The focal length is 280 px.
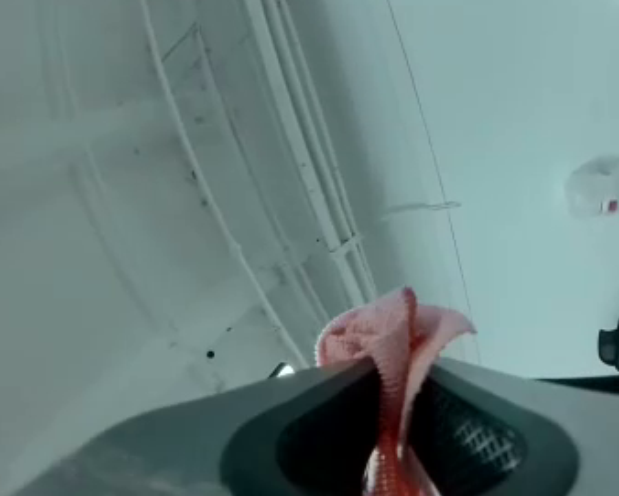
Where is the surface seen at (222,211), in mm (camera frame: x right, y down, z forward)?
(-724, -292, 2313)

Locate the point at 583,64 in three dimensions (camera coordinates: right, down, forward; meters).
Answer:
(1.465, -1.020, 0.844)

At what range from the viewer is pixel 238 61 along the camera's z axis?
2.02 m

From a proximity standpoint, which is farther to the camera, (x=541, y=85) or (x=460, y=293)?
(x=460, y=293)

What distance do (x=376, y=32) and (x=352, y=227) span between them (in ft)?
4.56

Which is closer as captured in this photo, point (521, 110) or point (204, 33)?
point (521, 110)

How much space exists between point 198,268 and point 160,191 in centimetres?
64.0

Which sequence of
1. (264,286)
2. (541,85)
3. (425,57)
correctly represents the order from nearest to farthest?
(541,85) < (425,57) < (264,286)

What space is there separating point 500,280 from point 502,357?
3.068ft

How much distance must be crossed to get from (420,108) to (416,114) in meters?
0.05

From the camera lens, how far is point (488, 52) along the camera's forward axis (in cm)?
115.7

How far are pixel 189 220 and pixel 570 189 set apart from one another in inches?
104.09

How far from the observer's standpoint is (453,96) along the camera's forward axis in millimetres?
1416

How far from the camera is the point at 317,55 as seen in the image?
182.9 cm

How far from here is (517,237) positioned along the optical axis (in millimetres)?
1569

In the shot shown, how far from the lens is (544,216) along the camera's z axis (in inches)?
54.58

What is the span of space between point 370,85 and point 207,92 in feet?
4.50

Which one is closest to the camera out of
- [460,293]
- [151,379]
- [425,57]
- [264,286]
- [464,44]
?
[464,44]

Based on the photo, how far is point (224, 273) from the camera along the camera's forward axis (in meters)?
2.33

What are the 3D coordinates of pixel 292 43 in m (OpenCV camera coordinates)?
(-0.174, -1.302, 1.532)

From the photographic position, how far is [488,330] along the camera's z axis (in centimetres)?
209.7

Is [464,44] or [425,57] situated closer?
[464,44]

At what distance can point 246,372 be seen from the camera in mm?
2319
